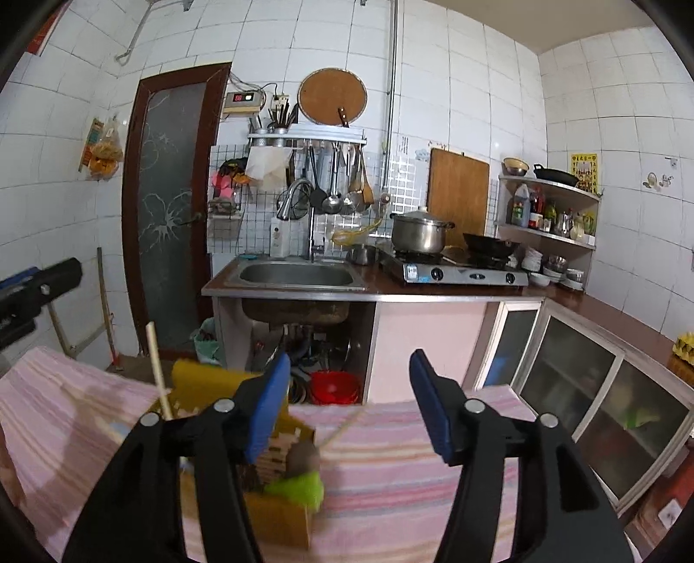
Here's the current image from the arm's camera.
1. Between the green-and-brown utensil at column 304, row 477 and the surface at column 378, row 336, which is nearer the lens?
the green-and-brown utensil at column 304, row 477
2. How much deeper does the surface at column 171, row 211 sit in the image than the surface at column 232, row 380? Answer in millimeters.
1049 millimetres
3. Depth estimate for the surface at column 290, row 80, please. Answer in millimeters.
1111 millimetres
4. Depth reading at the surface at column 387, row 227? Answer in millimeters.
1419 millimetres
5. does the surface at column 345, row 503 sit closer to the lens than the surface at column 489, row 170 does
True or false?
true
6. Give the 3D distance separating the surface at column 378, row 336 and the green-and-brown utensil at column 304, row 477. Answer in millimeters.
910 millimetres
